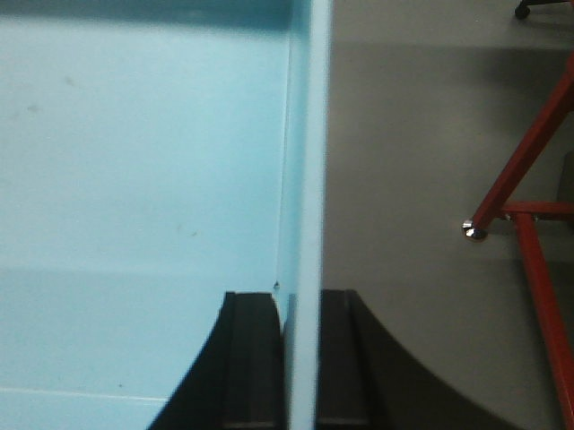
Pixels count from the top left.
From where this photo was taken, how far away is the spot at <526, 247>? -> Roughly 1.29 metres
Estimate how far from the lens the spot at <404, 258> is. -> Roughly 1.35 metres
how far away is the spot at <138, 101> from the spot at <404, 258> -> Roughly 1.25 metres
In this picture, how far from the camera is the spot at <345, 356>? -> Roughly 0.09 metres
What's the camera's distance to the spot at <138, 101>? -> Roughly 0.20 metres
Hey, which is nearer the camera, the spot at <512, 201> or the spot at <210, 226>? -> The spot at <210, 226>
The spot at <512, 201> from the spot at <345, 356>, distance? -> Roughly 1.52 metres
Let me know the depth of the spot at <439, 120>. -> Roughly 1.58 metres
